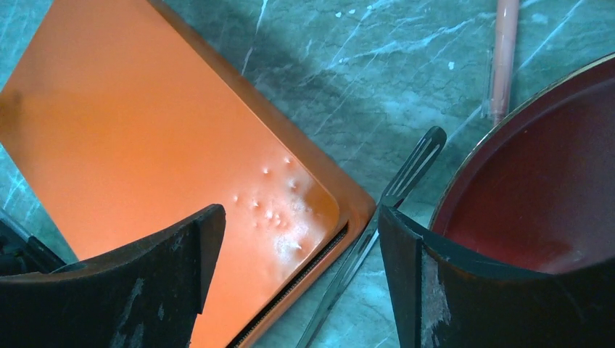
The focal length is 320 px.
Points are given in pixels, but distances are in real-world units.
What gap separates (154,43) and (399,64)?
0.18 m

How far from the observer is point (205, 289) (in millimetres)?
128

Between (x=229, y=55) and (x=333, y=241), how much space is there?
7.80 inches

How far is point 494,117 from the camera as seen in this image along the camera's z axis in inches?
7.74

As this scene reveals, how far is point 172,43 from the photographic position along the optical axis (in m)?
0.22

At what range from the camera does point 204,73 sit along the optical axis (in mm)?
207

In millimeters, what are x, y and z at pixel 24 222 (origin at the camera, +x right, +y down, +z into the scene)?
(-397, 69, 428)

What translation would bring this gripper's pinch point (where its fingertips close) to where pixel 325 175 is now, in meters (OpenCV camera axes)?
(0.013, -0.017, 0.041)

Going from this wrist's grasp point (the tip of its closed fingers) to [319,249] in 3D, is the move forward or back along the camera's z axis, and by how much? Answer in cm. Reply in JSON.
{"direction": "forward", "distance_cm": 2.5}

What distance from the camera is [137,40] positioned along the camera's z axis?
9.23 inches

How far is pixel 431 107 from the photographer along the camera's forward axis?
0.712 ft

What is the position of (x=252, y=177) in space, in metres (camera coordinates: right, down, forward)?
(-0.037, 0.003, 0.192)

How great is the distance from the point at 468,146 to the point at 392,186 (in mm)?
57

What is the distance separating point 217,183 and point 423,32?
174mm

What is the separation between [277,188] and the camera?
0.18 metres

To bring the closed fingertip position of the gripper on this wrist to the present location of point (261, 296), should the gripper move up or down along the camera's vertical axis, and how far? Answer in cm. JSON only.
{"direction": "down", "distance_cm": 5.5}

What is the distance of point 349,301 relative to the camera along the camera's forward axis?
24.6cm

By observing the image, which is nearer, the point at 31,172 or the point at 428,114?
the point at 428,114

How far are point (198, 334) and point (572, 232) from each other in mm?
241

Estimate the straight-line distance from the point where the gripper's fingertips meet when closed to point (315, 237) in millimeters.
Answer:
29

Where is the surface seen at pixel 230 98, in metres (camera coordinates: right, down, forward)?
(-0.052, -0.047, 0.199)

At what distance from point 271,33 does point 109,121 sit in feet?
0.49

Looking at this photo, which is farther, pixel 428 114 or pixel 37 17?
pixel 37 17

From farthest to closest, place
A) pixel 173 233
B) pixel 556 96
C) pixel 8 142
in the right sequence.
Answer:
pixel 8 142
pixel 556 96
pixel 173 233

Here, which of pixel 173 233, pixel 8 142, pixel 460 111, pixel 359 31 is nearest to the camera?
pixel 173 233

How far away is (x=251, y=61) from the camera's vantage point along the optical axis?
273 mm

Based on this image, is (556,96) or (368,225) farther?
(368,225)
